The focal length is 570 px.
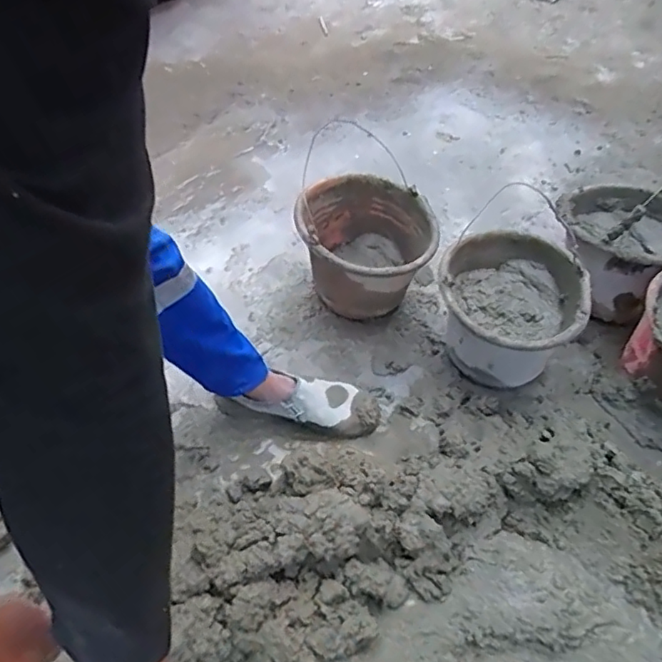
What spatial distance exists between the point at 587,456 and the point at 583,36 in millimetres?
2035

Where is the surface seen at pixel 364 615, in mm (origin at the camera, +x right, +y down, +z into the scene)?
(48, 398, 792)

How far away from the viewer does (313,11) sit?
90.00 inches

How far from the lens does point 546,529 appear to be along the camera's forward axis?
89.5 cm

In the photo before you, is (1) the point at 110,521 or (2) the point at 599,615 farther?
(2) the point at 599,615

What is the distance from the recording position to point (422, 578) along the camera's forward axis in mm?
839

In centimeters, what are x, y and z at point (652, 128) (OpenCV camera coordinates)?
(105.8, -66.7, 183.4)

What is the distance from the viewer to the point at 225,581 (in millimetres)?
757

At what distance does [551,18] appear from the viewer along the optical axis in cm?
234.8

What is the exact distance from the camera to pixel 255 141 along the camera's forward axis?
167.9 centimetres

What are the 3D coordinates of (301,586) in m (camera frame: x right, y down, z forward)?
(-0.041, 0.359, 0.803)

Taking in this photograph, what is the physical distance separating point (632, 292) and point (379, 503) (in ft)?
2.19

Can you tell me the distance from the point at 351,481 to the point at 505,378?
1.290 ft

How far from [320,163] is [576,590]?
48.39 inches

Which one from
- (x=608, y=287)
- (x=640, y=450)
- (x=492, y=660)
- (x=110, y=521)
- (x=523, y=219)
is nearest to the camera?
(x=110, y=521)

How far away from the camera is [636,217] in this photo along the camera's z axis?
102.1 cm

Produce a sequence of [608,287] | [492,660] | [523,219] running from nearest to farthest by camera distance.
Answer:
[492,660]
[608,287]
[523,219]

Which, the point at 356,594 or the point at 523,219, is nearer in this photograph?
the point at 356,594

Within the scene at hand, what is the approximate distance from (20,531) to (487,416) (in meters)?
0.81

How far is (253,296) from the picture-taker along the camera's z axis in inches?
49.45

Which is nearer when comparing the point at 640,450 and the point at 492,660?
the point at 492,660

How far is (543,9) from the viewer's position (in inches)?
92.98

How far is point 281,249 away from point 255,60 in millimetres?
1055
